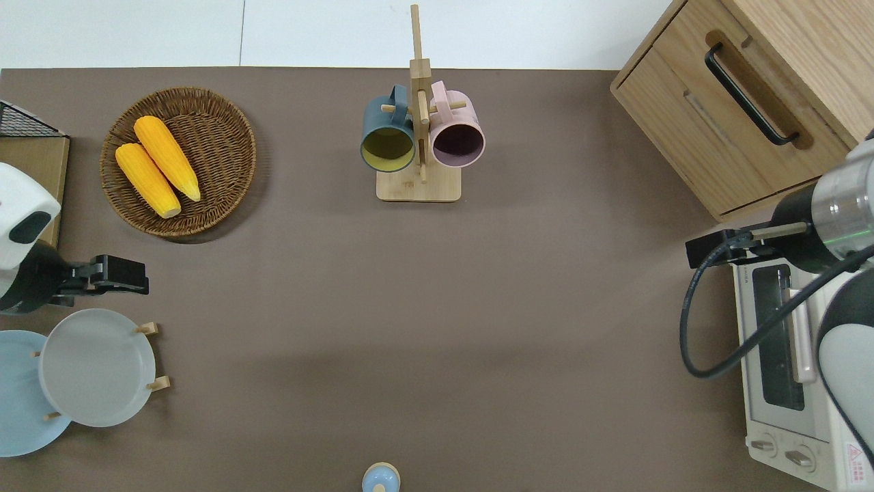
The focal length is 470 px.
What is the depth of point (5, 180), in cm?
39.1
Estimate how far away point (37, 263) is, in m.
0.425
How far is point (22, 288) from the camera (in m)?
0.414
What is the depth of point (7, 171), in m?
0.396
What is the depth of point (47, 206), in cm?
39.5
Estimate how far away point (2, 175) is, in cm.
39.3
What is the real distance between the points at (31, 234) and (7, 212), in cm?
2.4
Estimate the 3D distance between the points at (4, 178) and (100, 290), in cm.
14.8
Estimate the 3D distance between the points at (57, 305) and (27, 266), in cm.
15.6
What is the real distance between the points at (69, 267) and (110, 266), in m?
0.033
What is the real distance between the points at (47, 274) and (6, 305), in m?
0.038
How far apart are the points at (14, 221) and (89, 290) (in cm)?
13.3
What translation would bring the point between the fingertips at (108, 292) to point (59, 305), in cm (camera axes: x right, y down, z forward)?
-4.0, 1.3, -2.3
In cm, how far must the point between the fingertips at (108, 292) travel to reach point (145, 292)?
4.9
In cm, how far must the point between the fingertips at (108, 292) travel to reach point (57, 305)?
4.9
